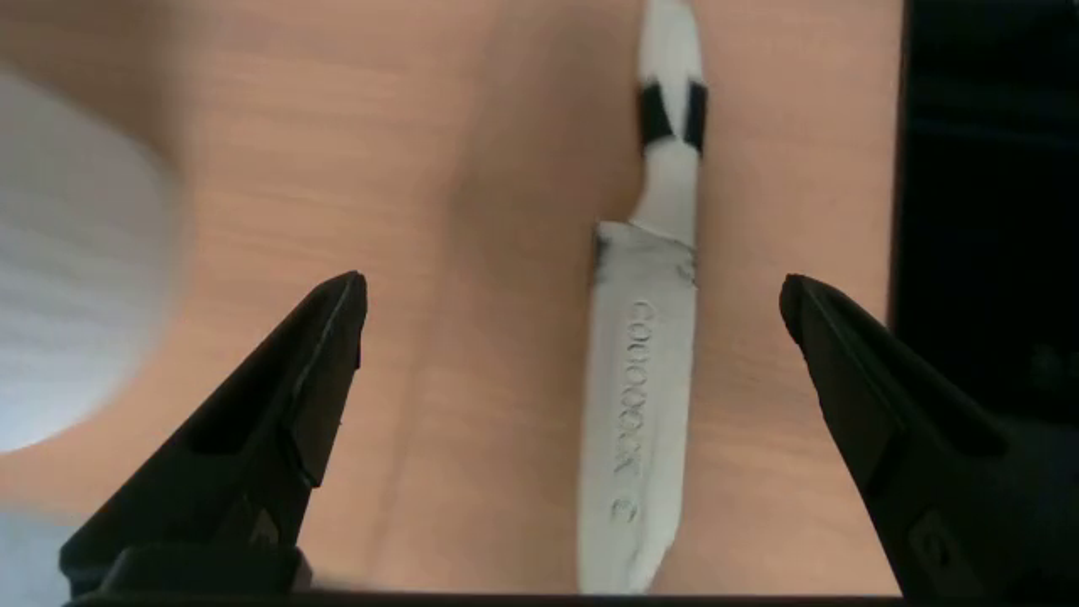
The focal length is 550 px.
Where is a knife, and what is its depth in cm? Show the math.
Pixel: (639, 388)
Edge pixels: (594, 294), (695, 301)
Size in the image = √((695 - 594)² + (301 - 294)²) = 101 px
True size ≈ 4.6 cm
Distance from the camera = focal length · true size / size in the image = 550 · 4.6 / 101 = 25.0 cm
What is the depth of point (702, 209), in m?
0.280
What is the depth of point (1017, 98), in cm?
28.5
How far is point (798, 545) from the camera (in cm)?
23.5
